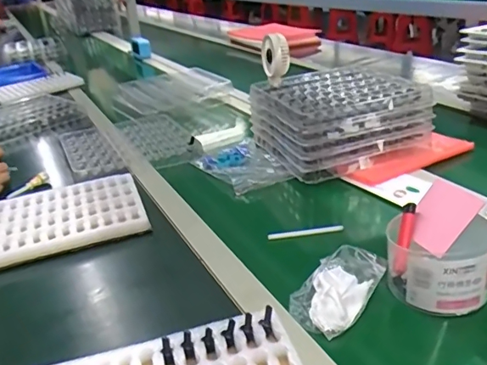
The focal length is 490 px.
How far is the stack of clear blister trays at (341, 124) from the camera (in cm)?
93.1
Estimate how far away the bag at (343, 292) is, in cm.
55.3
